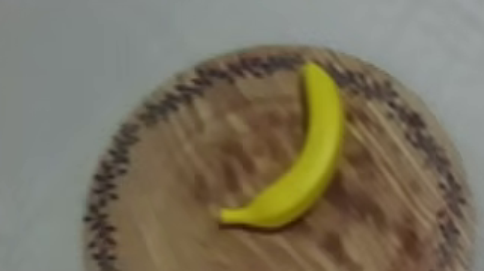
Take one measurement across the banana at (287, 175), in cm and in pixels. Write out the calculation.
Physical span: about 13.5 cm
Edges: (258, 226), (337, 89)
Span in pixels = sqrt((337 - 258)^2 + (226 - 89)^2) = 158 px
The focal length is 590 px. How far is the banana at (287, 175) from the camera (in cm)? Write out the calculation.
Distance from the camera = focal length * physical span / span in pixels = 590 * 13.5 / 158 = 50.4 cm
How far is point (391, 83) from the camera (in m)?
0.49
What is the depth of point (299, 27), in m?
0.54
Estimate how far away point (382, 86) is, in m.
0.49
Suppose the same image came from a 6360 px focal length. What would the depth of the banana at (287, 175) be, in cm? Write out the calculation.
Distance from the camera = focal length * physical span / span in pixels = 6360 * 13.5 / 158 = 543.4 cm
